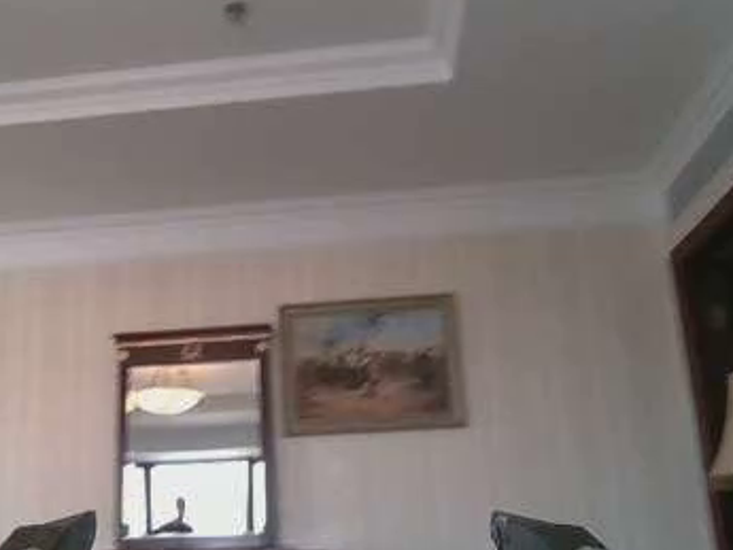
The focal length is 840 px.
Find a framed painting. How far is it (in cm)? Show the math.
Pixel: (372, 364)
Endpoints: (284, 371), (460, 360)
Span in pixels = sqrt((460 - 284)^2 + (371 - 360)^2) = 176 px
Real span: about 77.1 cm
Depth = focal length * real span / span in pixels = 840 * 77.1 / 176 = 368.0 cm
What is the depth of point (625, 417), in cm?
348.0
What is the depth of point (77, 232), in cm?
400.6
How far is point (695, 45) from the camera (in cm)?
279.1
